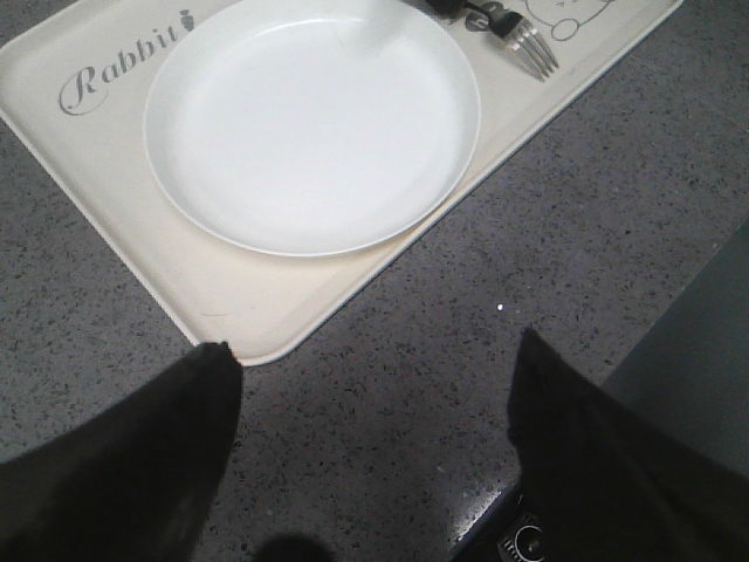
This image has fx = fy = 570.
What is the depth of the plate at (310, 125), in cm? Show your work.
Actual span ≈ 18.3 cm
Edges: (144, 128), (479, 128)
Apparent span = 479 - 144 = 335 px
Depth = focal length * actual span / apparent span = 570 * 18.3 / 335 = 31.1 cm
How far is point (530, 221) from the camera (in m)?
0.309
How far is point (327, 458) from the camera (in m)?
0.259
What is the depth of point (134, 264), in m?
0.296
